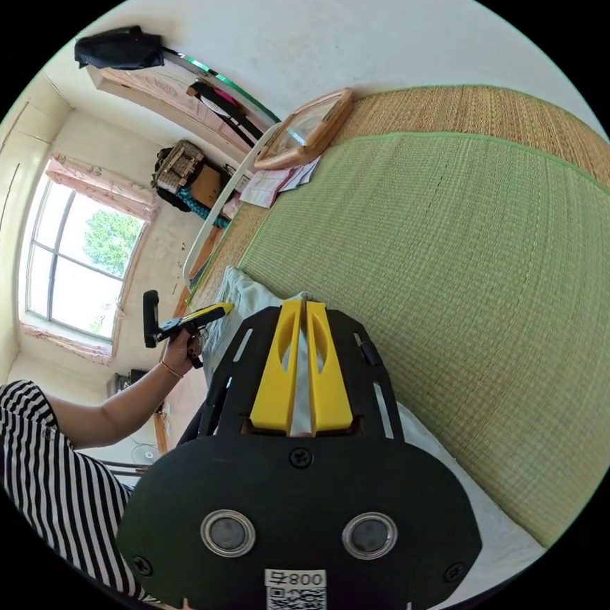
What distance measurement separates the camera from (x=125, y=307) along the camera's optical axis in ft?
7.364

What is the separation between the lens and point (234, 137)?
1220mm

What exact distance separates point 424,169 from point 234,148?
1.882 meters

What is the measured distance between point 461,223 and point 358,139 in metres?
0.368

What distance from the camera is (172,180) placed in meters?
1.430

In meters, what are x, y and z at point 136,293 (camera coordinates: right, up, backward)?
(-2.548, 0.175, -2.303)

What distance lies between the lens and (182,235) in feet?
7.990

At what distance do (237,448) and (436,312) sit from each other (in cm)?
24.1

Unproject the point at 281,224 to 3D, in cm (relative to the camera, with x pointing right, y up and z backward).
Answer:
(-6.2, 21.3, -48.9)

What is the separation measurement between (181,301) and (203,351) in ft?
9.761

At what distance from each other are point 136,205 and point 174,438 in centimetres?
332.3

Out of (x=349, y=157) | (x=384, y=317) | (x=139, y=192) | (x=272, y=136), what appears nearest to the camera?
(x=384, y=317)

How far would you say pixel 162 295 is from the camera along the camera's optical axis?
2587 mm

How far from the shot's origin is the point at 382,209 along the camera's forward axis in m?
0.294

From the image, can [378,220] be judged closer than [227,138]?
Yes

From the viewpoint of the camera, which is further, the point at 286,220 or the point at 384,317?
the point at 286,220

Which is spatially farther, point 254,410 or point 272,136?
point 272,136

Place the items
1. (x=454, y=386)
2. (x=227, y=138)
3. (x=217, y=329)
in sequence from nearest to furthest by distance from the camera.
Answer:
(x=454, y=386) → (x=217, y=329) → (x=227, y=138)

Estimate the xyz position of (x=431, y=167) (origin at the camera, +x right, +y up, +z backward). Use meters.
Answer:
(0.216, 0.232, -0.243)

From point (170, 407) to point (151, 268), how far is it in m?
2.179

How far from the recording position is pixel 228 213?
6.359 feet

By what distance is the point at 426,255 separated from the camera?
0.228 meters

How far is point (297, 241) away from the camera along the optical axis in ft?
1.386
